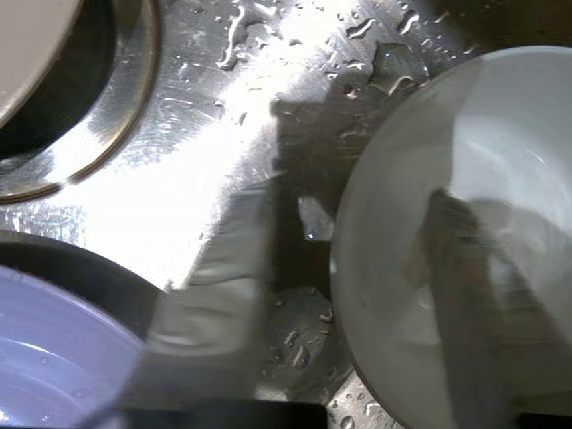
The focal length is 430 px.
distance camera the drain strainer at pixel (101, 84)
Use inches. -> 5.8
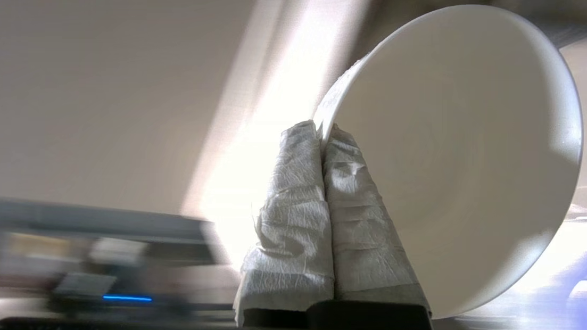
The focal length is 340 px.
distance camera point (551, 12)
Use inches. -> 15.8
